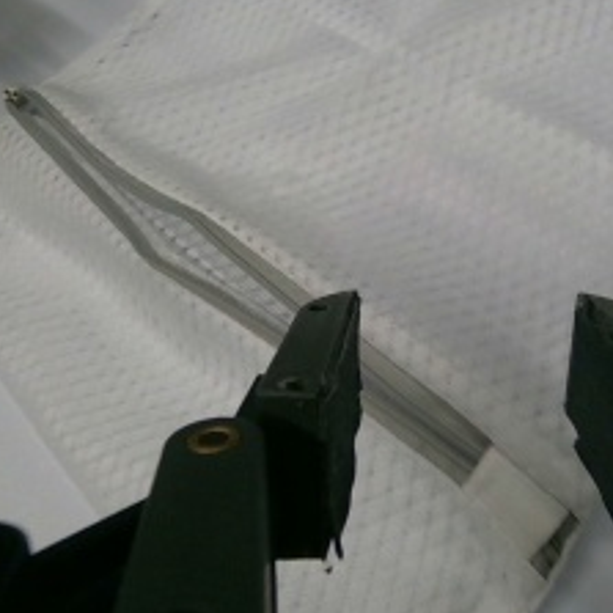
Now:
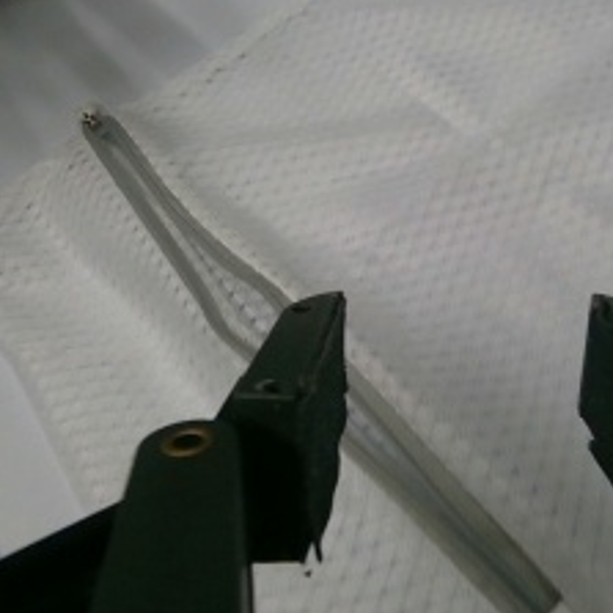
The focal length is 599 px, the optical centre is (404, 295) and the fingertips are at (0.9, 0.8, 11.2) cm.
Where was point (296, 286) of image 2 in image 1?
[218, 208]
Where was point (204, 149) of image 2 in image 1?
[124, 105]
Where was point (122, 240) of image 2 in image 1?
[54, 199]
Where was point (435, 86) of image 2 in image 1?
[340, 11]
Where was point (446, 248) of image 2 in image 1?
[363, 157]
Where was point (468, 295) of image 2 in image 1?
[388, 196]
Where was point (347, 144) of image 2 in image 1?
[261, 78]
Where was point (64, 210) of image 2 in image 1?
out of view
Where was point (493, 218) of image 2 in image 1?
[405, 122]
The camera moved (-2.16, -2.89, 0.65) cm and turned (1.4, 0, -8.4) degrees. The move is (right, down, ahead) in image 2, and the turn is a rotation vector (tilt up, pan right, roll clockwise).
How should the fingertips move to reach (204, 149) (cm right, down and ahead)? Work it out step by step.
Match in image 1: (124, 105)
Lens distortion: small
With the camera's turn undone = (124, 105) rotated by (-1.4, 0, 8.4) degrees = (156, 83)
Parallax in y = 83 − 149 = -66 px
Pixels from centre = 83 − 295 = -212 px
Depth = (focal length × move down − pixels from centre × move ahead) ÷ parallax = (599 × (-2.89) − (-212) × 0.65) ÷ (-66) = (-1731.11 − (-137.8)) ÷ (-66) = -1593.31 ÷ (-66) = 24.1 cm
Right of the camera = (x − centre x) × depth ÷ focal length = (204 − 404) × 24.1 ÷ 599 = -8.0 cm
Down from the camera = (y − centre y) × depth ÷ focal length = (149 − 295) × 24.1 ÷ 599 = -5.9 cm
Offset = (right, down, depth) − fingertips = (-8.0, -5.9, 24.1) − (0.9, 0.8, 11.2) = (-8.9, -6.7, 12.9) cm
If I closed now, would that point be between the fingertips? no
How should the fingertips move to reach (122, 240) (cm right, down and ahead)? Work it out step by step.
Match in image 1: (54, 199)
Lens distortion: small
With the camera's turn undone = (54, 199) rotated by (-1.4, 0, 8.4) degrees = (72, 164)
Parallax in y = 164 − 240 = -76 px
Pixels from centre = 164 − 295 = -131 px
Depth = (focal length × move down − pixels from centre × move ahead) ÷ parallax = (599 × (-2.89) − (-131) × 0.65) ÷ (-76) = (-1731.11 − (-85.15)) ÷ (-76) = -1645.96 ÷ (-76) = 21.7 cm
Right of the camera = (x − centre x) × depth ÷ focal length = (122 − 404) × 21.7 ÷ 599 = -10.2 cm
Down from the camera = (y − centre y) × depth ÷ focal length = (240 − 295) × 21.7 ÷ 599 = -2.0 cm
Offset = (right, down, depth) − fingertips = (-10.2, -2.0, 21.7) − (0.9, 0.8, 11.2) = (-11.1, -2.8, 10.5) cm
If I closed now, would that point be between the fingertips? no
